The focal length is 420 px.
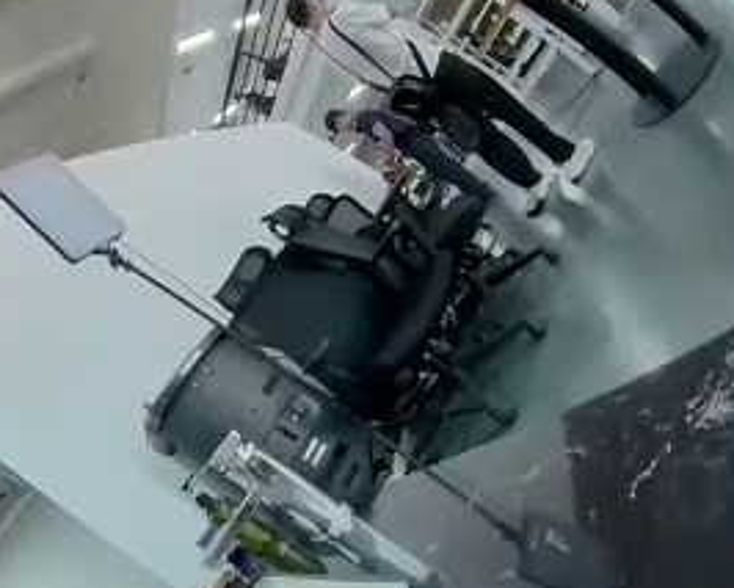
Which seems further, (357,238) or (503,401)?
(357,238)

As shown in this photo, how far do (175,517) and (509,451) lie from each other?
1.285 metres

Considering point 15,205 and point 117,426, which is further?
point 117,426

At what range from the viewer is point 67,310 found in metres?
1.769

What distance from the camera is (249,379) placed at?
162.1cm

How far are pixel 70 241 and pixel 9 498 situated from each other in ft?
12.013

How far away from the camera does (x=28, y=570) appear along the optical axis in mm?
2364

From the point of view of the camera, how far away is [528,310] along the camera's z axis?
1.856 m

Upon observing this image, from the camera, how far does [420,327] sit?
4.731ft

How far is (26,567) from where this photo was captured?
93.35 inches

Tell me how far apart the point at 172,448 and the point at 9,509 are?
10.512ft

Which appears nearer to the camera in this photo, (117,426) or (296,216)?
(117,426)

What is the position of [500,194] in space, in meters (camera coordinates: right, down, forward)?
(1.048, -0.785, 3.572)

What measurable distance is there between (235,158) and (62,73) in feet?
14.675

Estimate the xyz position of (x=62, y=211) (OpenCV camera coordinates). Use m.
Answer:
(-0.940, -0.340, 1.162)

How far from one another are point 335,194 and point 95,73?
18.284ft

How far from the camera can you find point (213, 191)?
311.5 cm

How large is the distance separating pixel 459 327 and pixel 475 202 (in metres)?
0.673

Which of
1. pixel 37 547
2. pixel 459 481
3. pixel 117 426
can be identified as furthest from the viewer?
pixel 37 547

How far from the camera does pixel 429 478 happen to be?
1.280ft

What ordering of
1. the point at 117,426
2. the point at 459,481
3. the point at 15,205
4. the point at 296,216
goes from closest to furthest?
the point at 459,481 < the point at 15,205 < the point at 117,426 < the point at 296,216

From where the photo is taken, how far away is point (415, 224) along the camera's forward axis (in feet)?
5.943

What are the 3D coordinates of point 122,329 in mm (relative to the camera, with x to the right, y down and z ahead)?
(-1166, 119, 1821)
